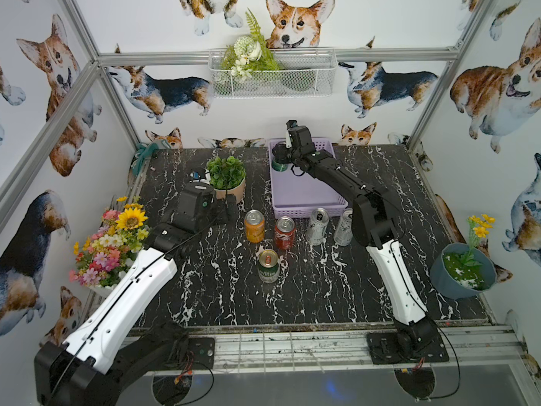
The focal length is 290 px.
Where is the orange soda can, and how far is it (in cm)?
(255, 221), 89.3 cm
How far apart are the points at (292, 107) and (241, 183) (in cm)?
38.0
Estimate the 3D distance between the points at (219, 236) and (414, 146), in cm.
91.7
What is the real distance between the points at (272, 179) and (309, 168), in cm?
22.9
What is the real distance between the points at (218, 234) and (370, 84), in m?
0.776
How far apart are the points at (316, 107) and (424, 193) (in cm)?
52.5
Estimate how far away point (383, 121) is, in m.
1.193
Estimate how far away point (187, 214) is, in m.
0.567
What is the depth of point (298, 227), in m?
0.998
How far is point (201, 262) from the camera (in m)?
0.918
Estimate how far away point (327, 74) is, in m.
0.870
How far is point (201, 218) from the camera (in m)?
0.594
